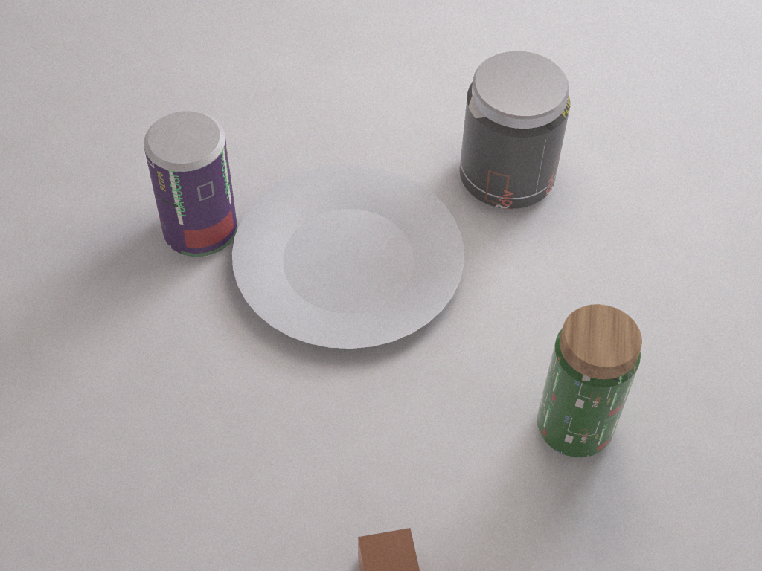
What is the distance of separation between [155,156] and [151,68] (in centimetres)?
26.2

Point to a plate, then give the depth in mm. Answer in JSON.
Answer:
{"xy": [347, 256], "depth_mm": 1026}

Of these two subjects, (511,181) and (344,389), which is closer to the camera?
(344,389)

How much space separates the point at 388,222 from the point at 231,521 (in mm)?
312

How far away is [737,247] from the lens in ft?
3.423

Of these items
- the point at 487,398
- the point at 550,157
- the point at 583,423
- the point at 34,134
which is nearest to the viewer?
the point at 583,423

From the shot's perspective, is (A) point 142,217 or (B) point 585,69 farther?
(B) point 585,69

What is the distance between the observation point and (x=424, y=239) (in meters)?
1.033

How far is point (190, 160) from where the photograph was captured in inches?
36.70

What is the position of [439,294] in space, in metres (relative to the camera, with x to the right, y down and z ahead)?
(0.050, 0.007, 0.992)

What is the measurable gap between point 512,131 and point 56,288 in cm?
41.2

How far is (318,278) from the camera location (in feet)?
3.320

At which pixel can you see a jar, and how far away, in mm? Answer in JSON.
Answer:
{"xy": [588, 380], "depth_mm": 826}

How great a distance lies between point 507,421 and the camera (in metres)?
0.937

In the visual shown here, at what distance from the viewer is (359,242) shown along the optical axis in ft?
3.399

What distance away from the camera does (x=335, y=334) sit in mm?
967

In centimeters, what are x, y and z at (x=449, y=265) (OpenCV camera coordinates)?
(5.9, -1.8, 101.0)

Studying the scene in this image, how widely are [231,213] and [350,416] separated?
211 mm

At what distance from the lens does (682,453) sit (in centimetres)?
92.2
